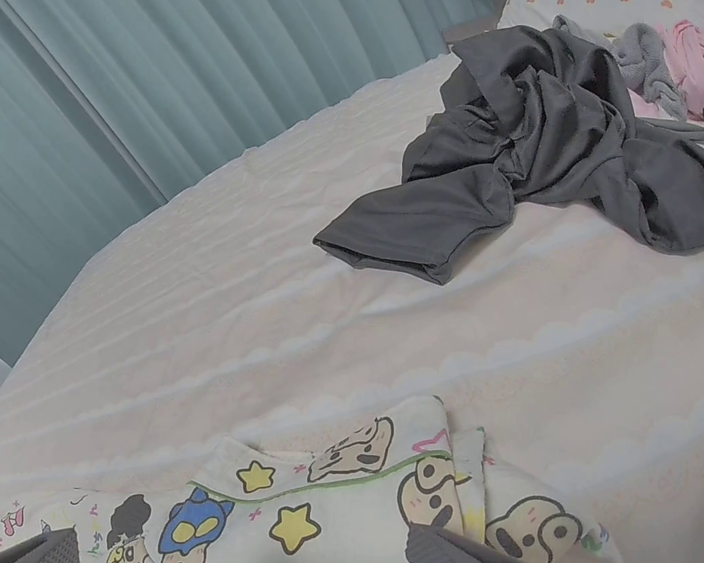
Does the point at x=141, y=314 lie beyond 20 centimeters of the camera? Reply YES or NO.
YES
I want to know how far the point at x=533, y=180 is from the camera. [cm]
Its depth is about 29.5 centimeters.
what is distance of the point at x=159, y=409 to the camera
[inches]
It's 10.6 inches away.
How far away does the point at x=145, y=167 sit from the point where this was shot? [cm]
126.9 centimeters from the camera.
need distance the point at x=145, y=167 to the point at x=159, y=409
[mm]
The distance is about 1335 millimeters.
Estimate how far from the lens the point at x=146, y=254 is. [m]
It's roughly 0.725 meters from the lens.
